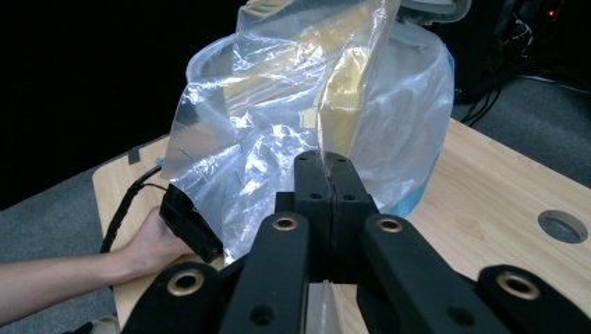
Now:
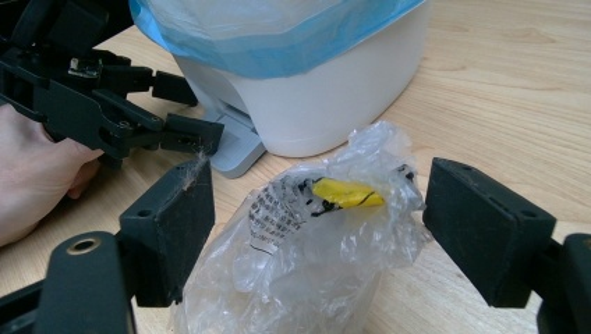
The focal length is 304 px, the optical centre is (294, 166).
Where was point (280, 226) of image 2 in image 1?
out of view
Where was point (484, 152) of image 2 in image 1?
hidden
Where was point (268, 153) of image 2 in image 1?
hidden
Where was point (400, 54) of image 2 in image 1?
hidden
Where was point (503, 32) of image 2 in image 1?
[459, 219]
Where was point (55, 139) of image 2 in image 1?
[175, 233]
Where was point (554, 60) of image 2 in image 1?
[476, 256]
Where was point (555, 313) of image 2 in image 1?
on the gripper
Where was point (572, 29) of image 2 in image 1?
[500, 234]
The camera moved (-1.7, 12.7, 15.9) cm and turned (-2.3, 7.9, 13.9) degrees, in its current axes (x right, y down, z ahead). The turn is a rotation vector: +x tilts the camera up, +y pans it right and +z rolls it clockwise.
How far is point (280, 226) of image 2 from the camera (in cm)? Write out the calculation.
In image 1: out of view, so can't triangulate
Estimated depth ≈ 9.0 cm
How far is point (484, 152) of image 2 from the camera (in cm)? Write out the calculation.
In image 1: hidden, so can't triangulate
Estimated depth ≈ 19.4 cm
